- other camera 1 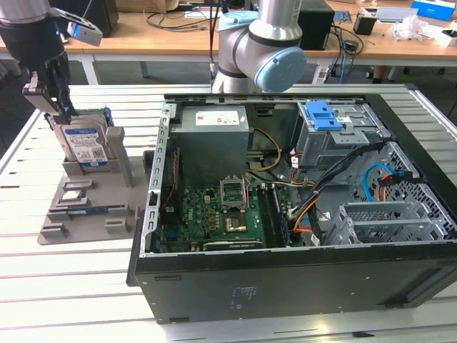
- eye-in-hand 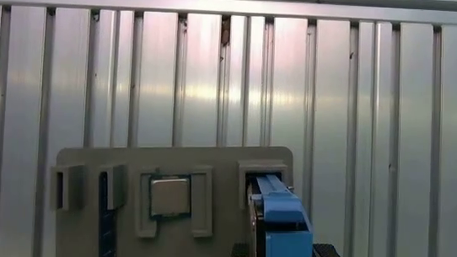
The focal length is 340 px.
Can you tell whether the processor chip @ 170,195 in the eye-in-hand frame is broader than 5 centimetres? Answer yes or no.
no
